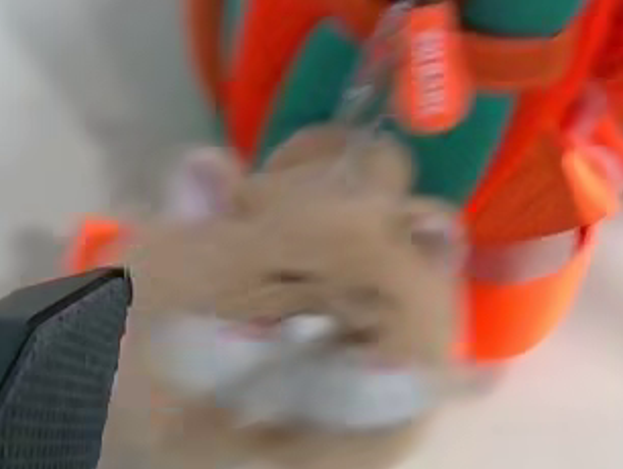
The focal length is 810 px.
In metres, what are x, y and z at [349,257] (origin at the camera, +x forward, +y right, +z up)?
(0.122, 0.006, -0.004)

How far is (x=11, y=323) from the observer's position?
78 mm

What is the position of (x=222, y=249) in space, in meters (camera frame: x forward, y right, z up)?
(0.126, -0.014, -0.002)

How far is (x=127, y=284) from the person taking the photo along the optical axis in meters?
0.10

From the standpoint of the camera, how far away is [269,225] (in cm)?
12.4

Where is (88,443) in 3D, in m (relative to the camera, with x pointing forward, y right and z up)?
(0.089, -0.025, -0.023)

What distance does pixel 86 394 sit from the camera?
0.293 feet

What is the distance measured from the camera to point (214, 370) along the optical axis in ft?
0.41

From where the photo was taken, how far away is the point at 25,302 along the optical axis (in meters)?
0.09

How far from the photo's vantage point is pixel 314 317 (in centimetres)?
12.5

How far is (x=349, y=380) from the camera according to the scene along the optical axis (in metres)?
0.13

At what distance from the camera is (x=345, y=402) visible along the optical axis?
12.8cm
